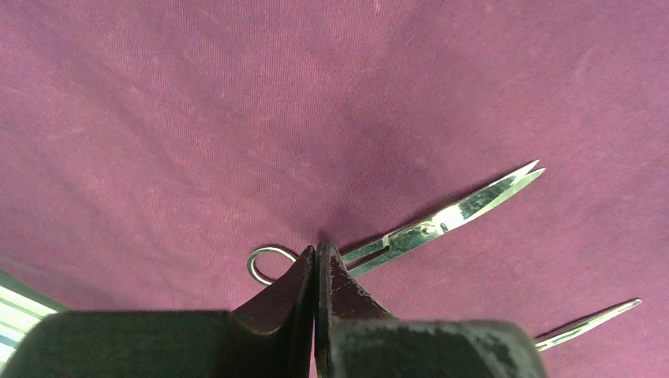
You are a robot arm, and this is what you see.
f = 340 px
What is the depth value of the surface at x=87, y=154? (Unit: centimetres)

Roughly 14.5 centimetres.

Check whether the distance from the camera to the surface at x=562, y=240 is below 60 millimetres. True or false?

False.

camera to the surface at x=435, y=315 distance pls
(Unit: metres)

Roughly 0.166 metres.

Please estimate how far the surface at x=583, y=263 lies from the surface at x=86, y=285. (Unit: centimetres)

Roughly 25.8 centimetres.

